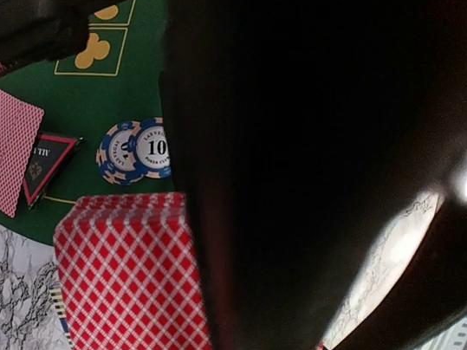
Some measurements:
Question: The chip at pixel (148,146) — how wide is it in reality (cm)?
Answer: 2.5 cm

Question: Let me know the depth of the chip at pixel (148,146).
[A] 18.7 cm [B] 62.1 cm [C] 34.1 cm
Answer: [A]

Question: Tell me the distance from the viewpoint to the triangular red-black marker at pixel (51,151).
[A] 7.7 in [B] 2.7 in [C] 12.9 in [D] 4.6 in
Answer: [A]

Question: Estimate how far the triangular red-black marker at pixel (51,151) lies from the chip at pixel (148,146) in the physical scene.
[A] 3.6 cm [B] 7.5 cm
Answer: [B]

